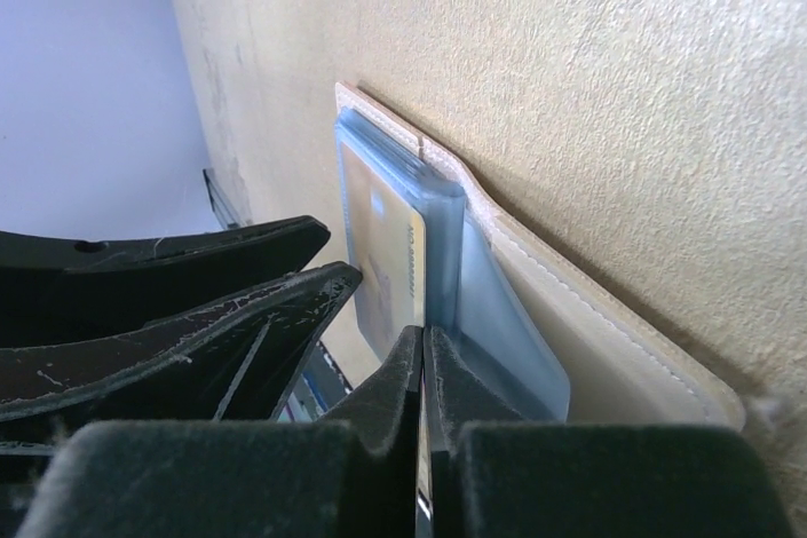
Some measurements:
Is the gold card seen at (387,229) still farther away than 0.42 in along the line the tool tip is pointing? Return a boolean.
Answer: True
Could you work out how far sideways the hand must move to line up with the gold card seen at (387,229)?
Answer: Left 1.1 cm
